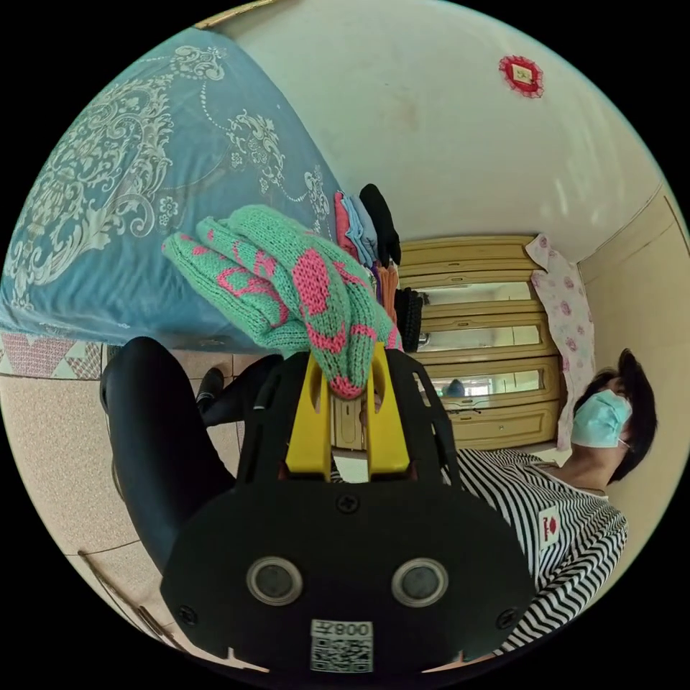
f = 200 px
**Which one is closer to the lens, point (x=489, y=328) or point (x=387, y=213), in this image? Reply in plain English.**
It looks like point (x=387, y=213) is nearer.

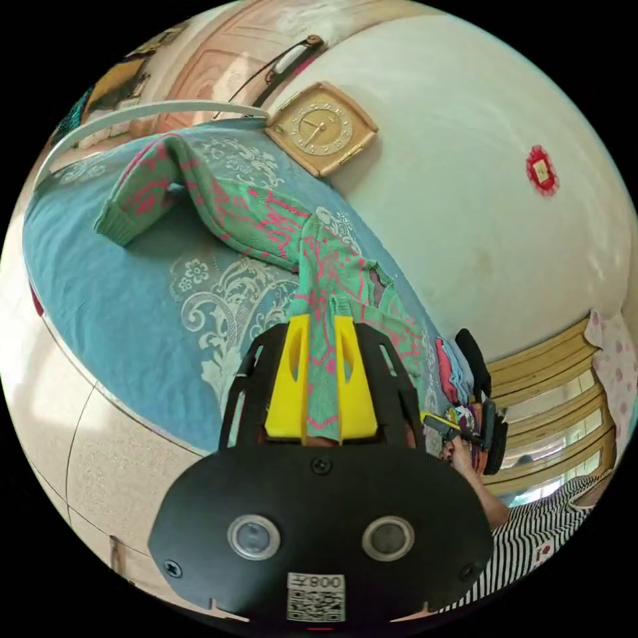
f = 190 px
**Which one is closer to the lens, point (x=440, y=364) or point (x=446, y=242), in this image? Reply in plain English.**
It looks like point (x=446, y=242) is nearer.

